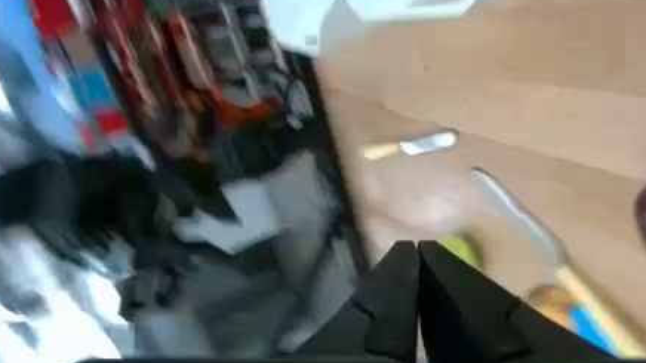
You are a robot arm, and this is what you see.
Now find how far pixel <572, 144> is from pixel <194, 242>. Use inches. Roughly is fine. Reply in plain English. -> Best guess: 12 in.
Ranking pixel <344, 227> and pixel <399, 142> by distance from the camera, which comes out farther? Reply in plain English. -> Pixel <344, 227>.
please estimate depth for pixel <396, 157>
Use inches. Roughly is fine. Reply in plain English. -> 21 in.
Pixel <396, 157> and pixel <381, 264>: distance in inches? Roughly is fine. Reply in plain English. -> It comes to 18 in.
Out of pixel <505, 150> and pixel <381, 264>, which one is the farther away? Reply in plain English. -> My answer is pixel <505, 150>.
Can you tell how far pixel <194, 242> is from the camera in inches? Roughly is fine. Reply in plain English. -> Pixel <194, 242> sits about 17 in away.
Kindly provide the distance between pixel <399, 142> and pixel <344, 227>. Use inches. Roughly is fine. Reply in plain English. -> I'd say 12 in.
Camera-to-pixel <572, 144> range in inches? Roughly is fine. Reply in plain English. -> 11 in or so.
